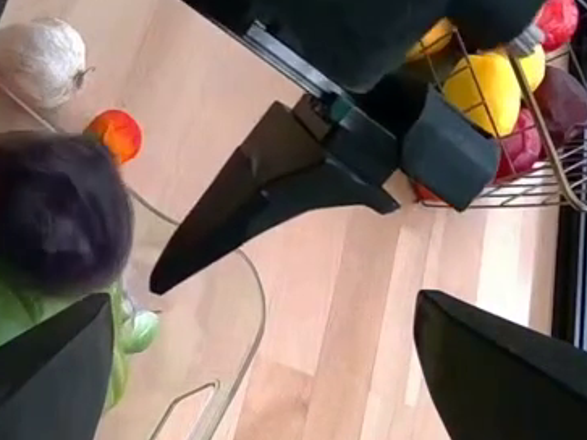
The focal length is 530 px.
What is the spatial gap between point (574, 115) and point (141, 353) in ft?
1.297

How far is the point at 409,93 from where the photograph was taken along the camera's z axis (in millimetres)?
151

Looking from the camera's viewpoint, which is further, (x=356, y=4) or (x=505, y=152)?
(x=505, y=152)

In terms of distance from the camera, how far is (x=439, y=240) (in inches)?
17.88

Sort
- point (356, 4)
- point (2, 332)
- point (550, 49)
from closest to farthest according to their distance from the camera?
1. point (356, 4)
2. point (2, 332)
3. point (550, 49)

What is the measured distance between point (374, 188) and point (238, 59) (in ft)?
0.843

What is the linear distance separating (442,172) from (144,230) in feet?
0.664

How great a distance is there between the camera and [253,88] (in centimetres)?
37.6

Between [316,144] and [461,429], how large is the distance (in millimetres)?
81

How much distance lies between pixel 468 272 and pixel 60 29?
0.364 metres

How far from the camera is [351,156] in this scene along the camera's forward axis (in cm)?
14.8

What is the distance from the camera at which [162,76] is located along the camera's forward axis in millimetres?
335

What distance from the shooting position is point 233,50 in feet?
1.225

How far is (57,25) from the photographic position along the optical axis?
0.258 m

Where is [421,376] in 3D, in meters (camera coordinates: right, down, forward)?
(0.093, 0.116, 0.411)

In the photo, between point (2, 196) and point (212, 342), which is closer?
point (2, 196)

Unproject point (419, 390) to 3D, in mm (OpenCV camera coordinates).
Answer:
(91, 126, 407)

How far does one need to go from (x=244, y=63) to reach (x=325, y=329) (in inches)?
7.64

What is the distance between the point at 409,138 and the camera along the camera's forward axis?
0.474ft

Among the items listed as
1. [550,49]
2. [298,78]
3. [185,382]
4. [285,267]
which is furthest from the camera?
[550,49]

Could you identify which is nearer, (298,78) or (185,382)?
(298,78)

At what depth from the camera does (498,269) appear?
491 mm

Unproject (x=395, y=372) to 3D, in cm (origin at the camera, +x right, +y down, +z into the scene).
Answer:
(7.2, 11.1, 39.7)
